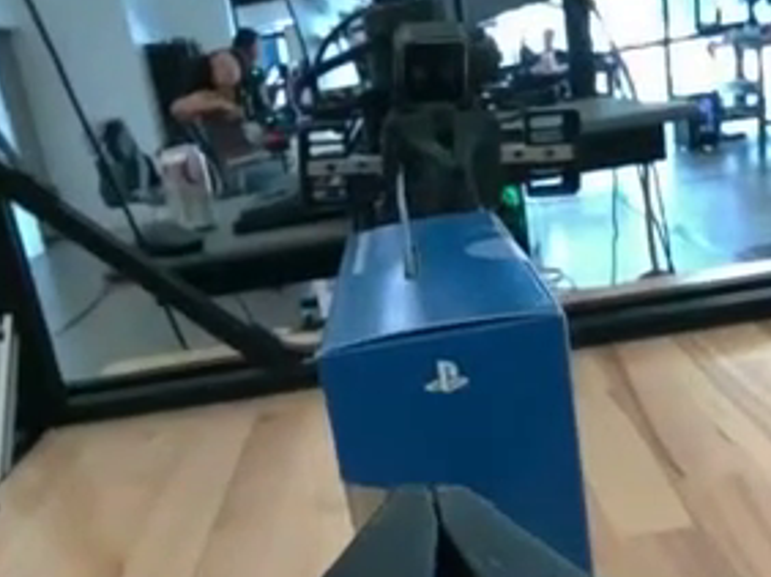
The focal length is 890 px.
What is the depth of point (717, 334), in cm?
72.1
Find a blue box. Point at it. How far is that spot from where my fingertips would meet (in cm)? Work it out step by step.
Where the fingertips would meet: pixel (440, 518), depth ≈ 10.9 cm
Blue box: pixel (444, 359), depth ≈ 23.2 cm
Forward = object depth - fingertip depth = 23.2 - 10.9 = 12.3 cm
Right of the fingertips ≈ 1.3 cm
Down from the fingertips ≈ -2.0 cm
Distance = sqrt(forward^2 + right^2 + down^2) = sqrt(12.3^2 + 1.3^2 + (-2.0)^2) = 12.5 cm
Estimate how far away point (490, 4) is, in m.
1.091
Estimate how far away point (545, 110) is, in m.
0.574
